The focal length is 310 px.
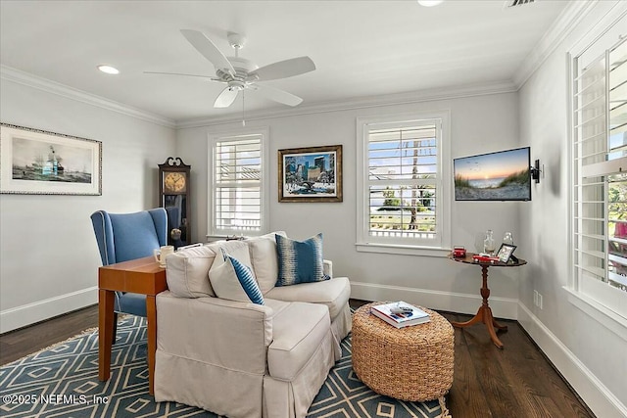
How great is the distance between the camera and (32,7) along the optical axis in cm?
202

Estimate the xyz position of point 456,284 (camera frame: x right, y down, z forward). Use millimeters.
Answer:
(1601, 847, 3471)

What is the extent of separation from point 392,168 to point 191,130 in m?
3.15

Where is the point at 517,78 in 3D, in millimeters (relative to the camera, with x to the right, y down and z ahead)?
(2029, -1295, 3070)

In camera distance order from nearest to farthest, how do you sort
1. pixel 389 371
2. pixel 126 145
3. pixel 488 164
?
pixel 389 371 → pixel 488 164 → pixel 126 145

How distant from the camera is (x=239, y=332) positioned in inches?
68.7

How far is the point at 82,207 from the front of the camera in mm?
3668

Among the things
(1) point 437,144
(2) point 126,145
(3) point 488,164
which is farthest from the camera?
(2) point 126,145

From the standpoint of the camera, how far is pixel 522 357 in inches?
98.5

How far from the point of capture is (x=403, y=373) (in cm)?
189

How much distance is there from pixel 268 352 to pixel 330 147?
279 cm

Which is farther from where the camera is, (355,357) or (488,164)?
(488,164)

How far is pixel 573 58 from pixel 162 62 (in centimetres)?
325

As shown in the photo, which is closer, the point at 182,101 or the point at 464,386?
the point at 464,386

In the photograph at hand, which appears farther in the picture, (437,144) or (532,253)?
(437,144)

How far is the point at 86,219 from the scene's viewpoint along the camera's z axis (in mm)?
3701

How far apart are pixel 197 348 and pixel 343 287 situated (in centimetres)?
128

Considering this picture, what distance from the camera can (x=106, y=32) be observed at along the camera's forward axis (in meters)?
2.33

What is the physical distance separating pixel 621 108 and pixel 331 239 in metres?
2.88

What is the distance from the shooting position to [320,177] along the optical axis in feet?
13.2

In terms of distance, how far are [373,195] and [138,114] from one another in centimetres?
338

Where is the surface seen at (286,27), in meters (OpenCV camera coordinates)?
(-0.20, -1.33, 2.26)

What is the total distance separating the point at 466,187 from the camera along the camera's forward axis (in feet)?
9.96
